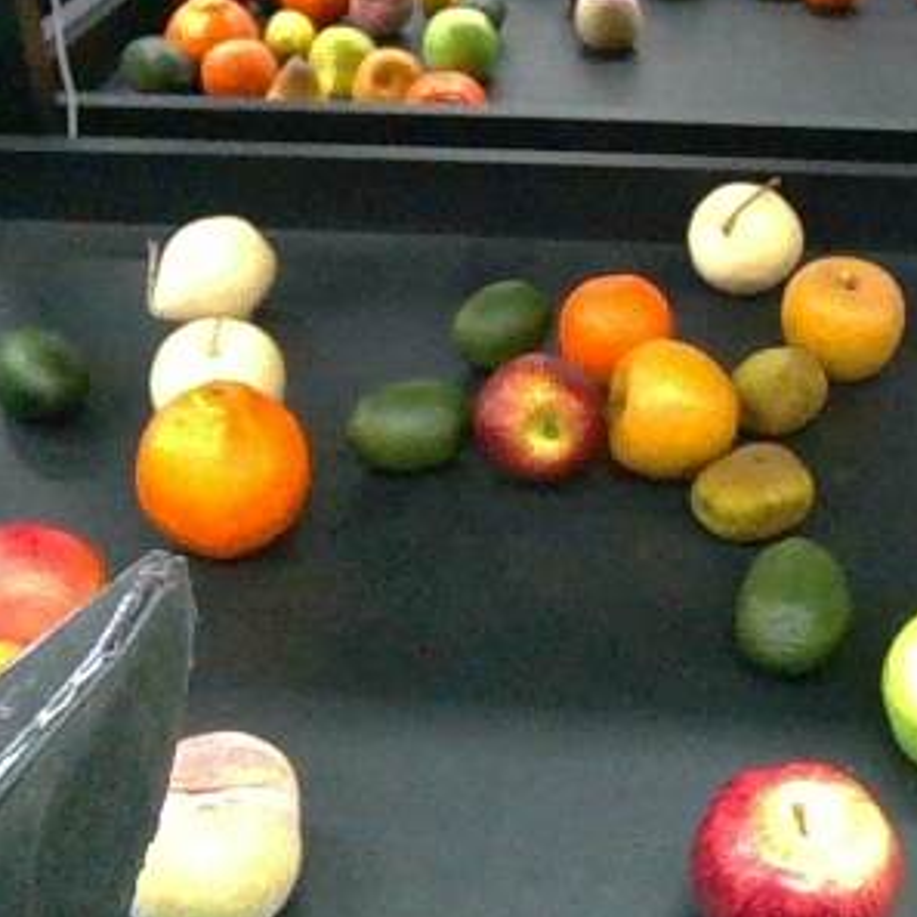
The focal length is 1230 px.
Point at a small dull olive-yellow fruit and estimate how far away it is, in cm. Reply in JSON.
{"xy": [779, 390], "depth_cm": 79.3}
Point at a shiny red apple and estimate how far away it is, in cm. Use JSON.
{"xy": [532, 415], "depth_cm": 73.1}
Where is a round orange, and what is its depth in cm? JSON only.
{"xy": [609, 319], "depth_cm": 82.3}
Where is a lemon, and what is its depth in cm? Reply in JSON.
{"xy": [668, 409], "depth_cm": 73.4}
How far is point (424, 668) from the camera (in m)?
0.64
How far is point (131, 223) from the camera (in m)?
1.05
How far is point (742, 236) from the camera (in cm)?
93.5
